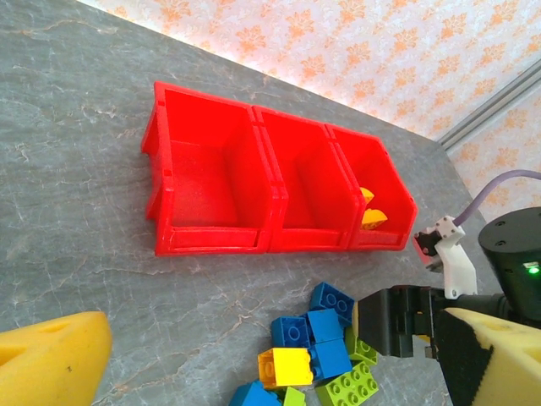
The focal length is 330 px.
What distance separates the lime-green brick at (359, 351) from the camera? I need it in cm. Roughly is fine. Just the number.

37

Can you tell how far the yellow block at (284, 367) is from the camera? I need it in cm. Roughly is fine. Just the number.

30

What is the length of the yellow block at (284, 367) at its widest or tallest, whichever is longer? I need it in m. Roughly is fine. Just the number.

0.05

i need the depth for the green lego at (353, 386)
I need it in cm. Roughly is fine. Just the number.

34

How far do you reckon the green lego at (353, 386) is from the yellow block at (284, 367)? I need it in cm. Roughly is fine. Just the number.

9

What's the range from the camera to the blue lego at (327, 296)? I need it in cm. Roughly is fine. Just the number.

38

